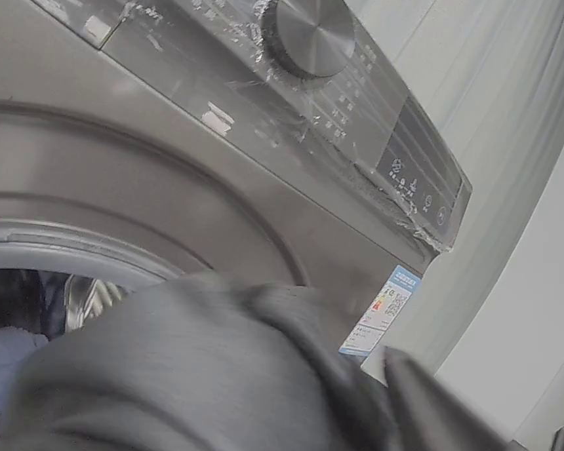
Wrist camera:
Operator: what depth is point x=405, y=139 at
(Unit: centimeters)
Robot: approximately 26.0 centimeters
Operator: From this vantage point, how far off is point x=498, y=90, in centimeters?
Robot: approximately 121.7 centimeters
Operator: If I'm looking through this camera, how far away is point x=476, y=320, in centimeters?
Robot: approximately 211.2 centimeters
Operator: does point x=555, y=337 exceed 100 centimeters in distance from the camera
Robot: yep
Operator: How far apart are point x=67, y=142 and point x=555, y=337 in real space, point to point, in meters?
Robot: approximately 2.542 meters
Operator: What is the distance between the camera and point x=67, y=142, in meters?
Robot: approximately 0.156 meters
